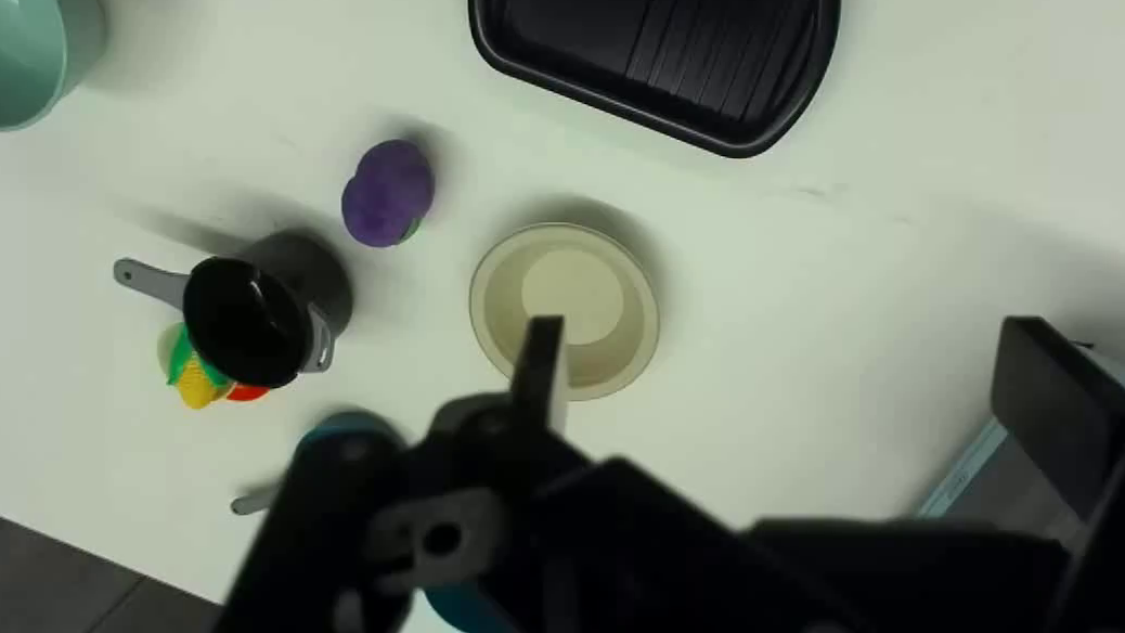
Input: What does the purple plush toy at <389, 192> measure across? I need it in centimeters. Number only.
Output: 6.1
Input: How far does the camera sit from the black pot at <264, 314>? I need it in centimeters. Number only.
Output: 66.3
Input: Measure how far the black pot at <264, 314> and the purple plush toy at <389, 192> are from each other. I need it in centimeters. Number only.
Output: 17.4
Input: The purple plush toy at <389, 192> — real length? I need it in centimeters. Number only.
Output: 9.0
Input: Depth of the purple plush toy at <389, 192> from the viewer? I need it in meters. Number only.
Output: 0.591
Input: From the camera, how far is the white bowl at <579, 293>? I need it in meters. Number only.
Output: 0.667
